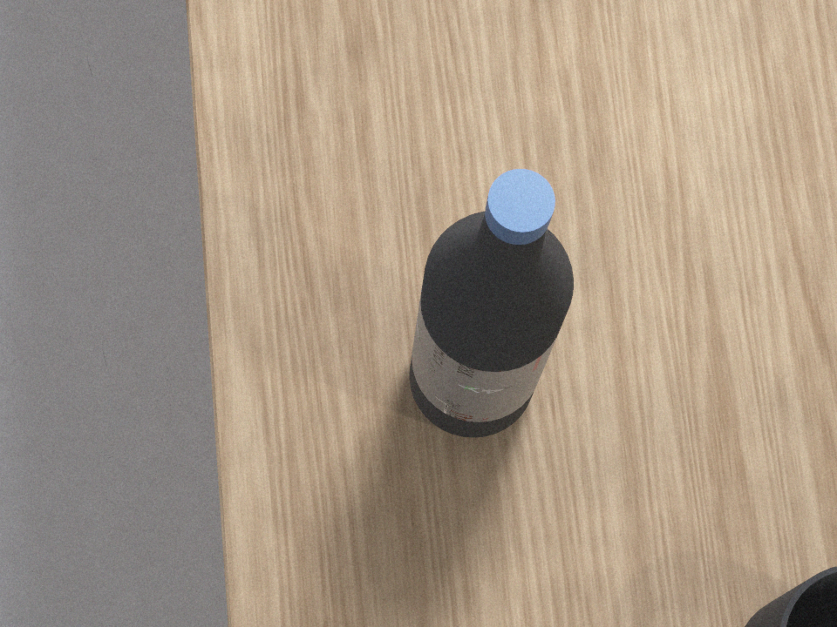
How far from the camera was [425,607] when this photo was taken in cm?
104.4

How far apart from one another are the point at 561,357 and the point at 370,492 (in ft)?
0.47

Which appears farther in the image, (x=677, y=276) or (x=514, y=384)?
(x=677, y=276)

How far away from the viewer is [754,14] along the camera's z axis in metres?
1.17

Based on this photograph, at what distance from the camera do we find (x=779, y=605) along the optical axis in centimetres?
97.0

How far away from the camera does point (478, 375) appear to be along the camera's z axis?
3.090ft

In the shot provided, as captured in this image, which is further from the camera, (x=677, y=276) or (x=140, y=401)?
(x=140, y=401)

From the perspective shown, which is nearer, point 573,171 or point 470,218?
point 470,218

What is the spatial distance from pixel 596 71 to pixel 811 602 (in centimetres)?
35.7

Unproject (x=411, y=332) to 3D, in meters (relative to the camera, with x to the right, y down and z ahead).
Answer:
(-0.004, 0.011, 1.093)

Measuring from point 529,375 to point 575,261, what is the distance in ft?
0.53

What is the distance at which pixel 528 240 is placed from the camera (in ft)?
2.65

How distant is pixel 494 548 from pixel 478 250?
0.27 metres

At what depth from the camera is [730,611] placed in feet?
3.45

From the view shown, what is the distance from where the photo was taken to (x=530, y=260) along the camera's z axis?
84.0 centimetres

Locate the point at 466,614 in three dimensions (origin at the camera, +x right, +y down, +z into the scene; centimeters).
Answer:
(2.8, 17.5, 104.4)

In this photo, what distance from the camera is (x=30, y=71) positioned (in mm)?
2094
